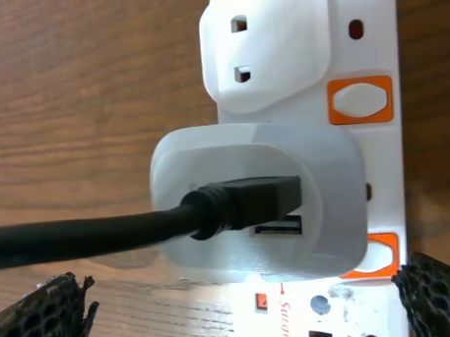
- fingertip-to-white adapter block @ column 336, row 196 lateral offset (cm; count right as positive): 3
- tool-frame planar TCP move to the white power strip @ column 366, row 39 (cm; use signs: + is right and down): [4, -7]
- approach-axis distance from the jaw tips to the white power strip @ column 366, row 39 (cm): 4
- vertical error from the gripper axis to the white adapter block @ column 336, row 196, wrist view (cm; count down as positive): -3
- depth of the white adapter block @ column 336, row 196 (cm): 8
